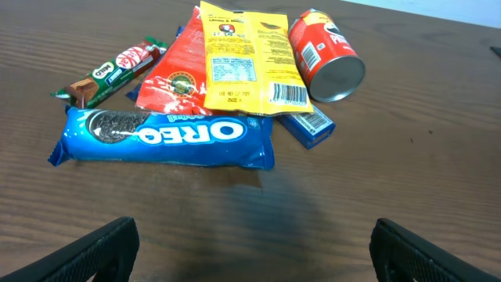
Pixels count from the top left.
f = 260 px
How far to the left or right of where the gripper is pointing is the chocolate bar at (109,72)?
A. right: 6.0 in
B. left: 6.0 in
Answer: B.
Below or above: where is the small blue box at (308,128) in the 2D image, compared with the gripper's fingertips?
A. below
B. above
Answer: B.
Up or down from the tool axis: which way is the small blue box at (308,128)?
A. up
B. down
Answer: B.
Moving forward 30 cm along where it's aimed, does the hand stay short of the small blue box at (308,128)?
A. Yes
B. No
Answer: B.
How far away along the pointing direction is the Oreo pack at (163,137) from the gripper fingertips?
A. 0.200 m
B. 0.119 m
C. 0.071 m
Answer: B.
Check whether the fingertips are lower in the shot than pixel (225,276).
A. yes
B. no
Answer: B.
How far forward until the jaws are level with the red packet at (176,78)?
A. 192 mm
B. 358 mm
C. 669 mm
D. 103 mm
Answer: A.
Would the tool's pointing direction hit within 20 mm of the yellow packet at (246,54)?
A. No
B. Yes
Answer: A.
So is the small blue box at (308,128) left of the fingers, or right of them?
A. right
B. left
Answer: A.
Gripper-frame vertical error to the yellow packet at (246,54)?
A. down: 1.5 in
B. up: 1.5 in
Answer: B.
